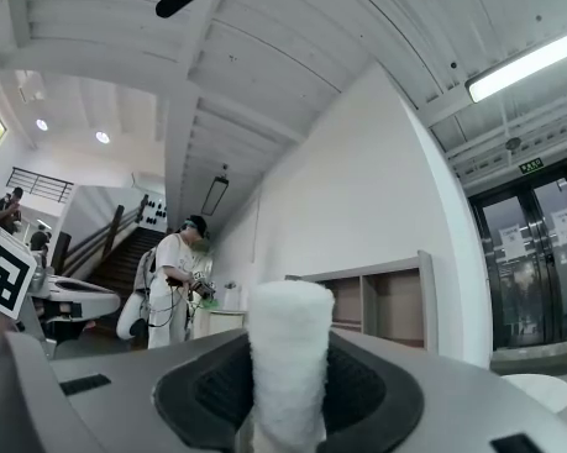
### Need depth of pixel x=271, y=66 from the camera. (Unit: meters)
About 1.32 m.

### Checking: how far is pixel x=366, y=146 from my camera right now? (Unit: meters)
About 1.08 m.

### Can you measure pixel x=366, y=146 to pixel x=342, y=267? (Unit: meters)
About 0.77 m.

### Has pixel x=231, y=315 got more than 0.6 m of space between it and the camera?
Yep.

